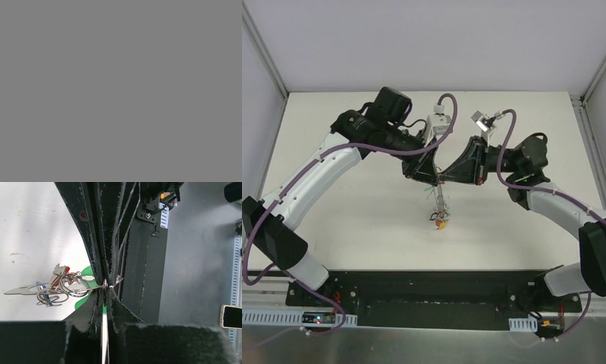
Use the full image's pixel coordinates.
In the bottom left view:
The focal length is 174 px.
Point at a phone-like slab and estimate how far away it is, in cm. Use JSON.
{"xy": [234, 317], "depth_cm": 62.4}
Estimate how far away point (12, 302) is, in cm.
34.9
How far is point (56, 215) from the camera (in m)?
0.39
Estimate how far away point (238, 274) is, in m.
0.66
